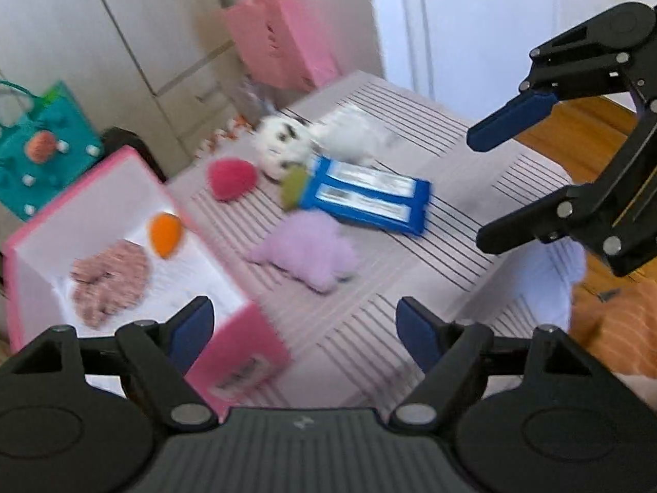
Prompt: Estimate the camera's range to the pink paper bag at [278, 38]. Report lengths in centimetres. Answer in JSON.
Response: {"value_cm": 89.4}

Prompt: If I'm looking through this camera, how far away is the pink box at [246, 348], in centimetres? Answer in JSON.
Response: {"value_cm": 26.0}

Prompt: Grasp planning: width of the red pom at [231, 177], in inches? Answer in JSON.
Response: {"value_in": 2.5}

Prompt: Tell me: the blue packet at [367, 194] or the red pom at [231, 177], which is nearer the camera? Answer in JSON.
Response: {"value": "blue packet"}

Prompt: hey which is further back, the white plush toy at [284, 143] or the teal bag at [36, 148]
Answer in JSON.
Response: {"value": "teal bag"}

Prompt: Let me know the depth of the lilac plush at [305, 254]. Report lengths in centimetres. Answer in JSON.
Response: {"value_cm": 35.3}

